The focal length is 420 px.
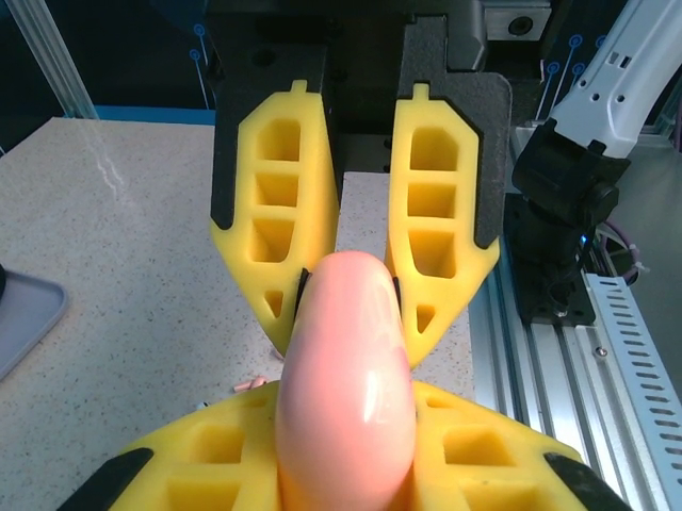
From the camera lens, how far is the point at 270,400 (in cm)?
7.7

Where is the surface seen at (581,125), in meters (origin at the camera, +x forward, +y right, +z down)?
(0.345, 0.202, -0.109)

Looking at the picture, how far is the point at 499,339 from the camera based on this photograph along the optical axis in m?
0.41

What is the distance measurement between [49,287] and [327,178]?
45.7cm

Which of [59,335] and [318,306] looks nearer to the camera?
[318,306]

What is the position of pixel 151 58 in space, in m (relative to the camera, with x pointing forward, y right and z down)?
(0.700, -0.322, -0.336)

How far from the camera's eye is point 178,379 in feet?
1.23

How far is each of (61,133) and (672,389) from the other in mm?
887

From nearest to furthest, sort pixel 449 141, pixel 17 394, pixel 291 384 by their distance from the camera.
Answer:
pixel 291 384
pixel 449 141
pixel 17 394

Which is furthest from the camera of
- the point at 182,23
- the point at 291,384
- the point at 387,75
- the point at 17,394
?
the point at 182,23

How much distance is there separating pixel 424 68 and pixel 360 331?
0.210 ft

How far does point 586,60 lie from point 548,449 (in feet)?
2.30

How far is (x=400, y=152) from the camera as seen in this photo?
0.09 meters

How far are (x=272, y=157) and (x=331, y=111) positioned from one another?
2.6cm

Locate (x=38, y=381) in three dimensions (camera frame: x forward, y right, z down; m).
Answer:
(0.374, -0.275, 0.116)

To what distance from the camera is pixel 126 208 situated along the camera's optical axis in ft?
1.80

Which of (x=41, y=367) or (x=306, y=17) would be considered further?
(x=41, y=367)

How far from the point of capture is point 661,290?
445 mm

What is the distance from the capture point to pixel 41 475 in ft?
1.05

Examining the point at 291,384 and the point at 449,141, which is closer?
the point at 291,384

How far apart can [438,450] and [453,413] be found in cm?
1.1

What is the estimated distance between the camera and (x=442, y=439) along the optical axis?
6.5 cm

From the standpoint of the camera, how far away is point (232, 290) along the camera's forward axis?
445 millimetres
